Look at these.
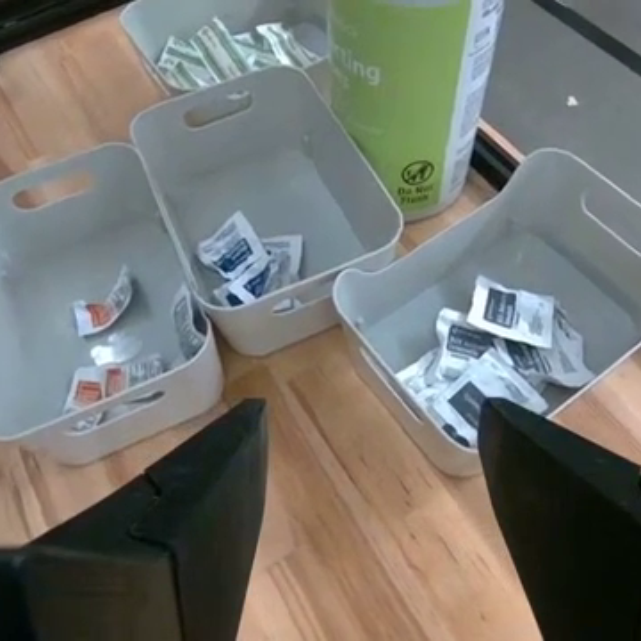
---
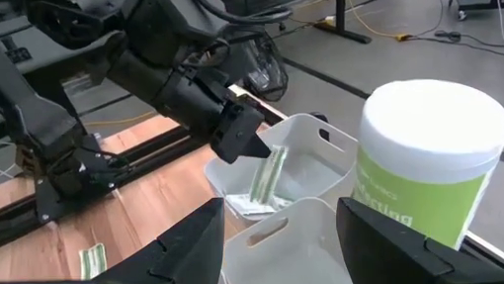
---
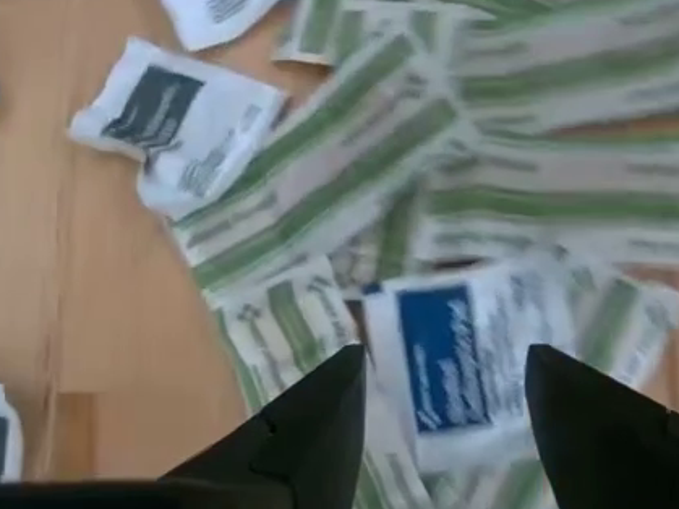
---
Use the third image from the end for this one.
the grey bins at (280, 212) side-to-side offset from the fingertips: Left by 5 cm.
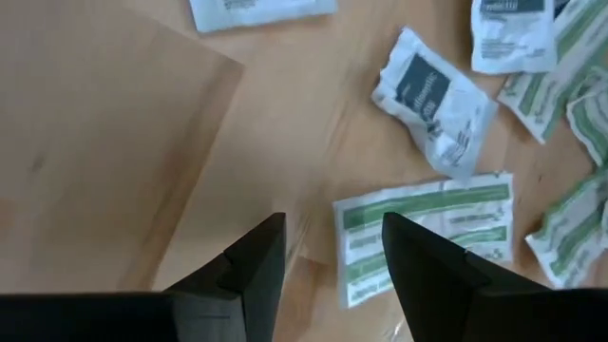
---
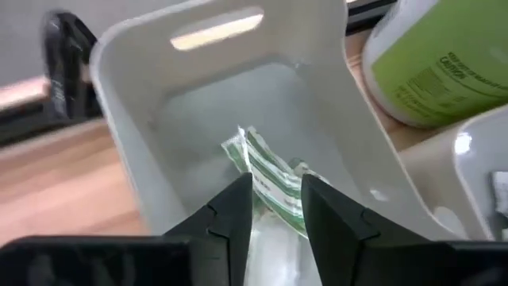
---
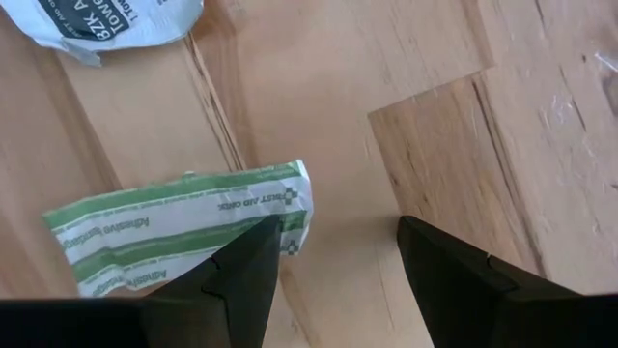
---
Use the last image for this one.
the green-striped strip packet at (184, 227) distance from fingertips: 5 cm.
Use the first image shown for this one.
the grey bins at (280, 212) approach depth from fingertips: 37 cm.
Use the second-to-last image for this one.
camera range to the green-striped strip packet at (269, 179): 17 cm.
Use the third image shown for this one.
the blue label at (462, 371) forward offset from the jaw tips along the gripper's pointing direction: 2 cm.
